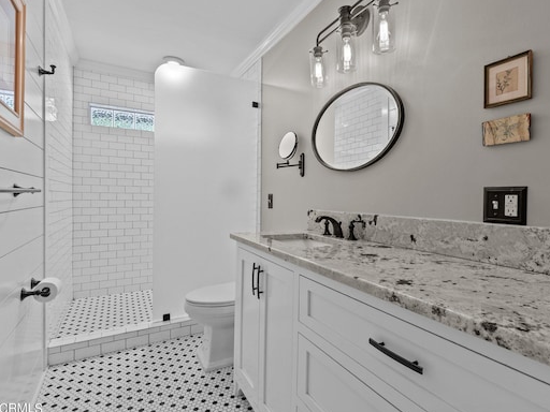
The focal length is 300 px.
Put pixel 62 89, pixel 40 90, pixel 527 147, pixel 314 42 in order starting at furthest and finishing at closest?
1. pixel 62 89
2. pixel 314 42
3. pixel 40 90
4. pixel 527 147

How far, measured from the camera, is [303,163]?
216 centimetres

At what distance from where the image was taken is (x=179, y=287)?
8.44ft

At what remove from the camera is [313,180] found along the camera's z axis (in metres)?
2.07

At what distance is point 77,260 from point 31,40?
92.0 inches

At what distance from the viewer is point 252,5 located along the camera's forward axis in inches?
84.5

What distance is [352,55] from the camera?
153 centimetres

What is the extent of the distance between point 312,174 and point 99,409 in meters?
1.78

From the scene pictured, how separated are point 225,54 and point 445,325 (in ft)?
9.67

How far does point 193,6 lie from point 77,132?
1.85 metres

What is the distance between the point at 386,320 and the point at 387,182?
2.94ft

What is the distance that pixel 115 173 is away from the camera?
335 centimetres

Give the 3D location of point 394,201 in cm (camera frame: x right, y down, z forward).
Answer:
(58, -2, 145)

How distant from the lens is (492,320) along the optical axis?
0.52 metres

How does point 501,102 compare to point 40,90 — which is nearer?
point 501,102

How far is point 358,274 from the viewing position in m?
0.85

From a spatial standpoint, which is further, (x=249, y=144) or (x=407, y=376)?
(x=249, y=144)

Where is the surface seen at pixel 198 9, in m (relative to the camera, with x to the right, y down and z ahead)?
(-0.55, -1.42, 2.19)

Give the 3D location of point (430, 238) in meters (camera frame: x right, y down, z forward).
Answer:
(0.63, 0.13, 1.22)

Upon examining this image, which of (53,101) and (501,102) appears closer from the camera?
(501,102)

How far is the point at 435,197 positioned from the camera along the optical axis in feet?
4.12

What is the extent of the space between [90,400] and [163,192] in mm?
1394

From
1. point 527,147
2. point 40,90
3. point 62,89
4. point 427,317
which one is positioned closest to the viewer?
point 427,317
